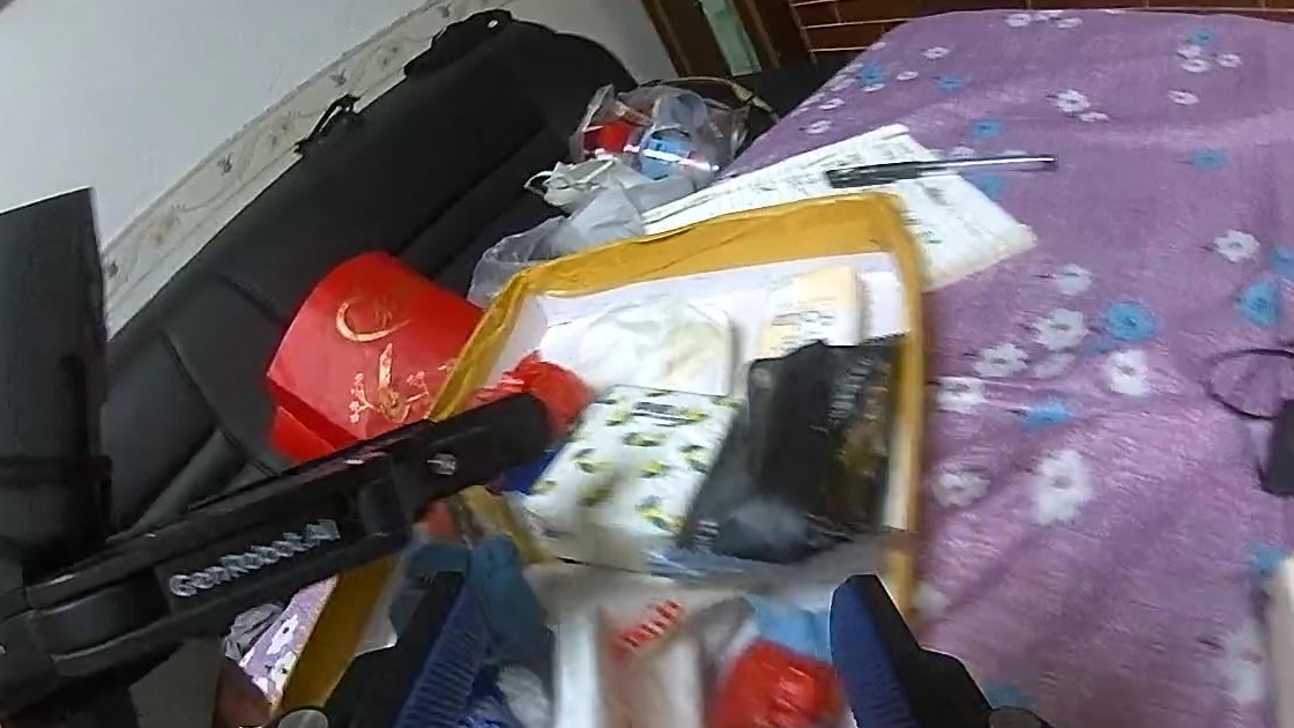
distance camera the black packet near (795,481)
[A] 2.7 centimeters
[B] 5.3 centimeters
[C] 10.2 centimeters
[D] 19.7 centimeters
D
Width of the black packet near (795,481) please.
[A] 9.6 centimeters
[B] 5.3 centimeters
B
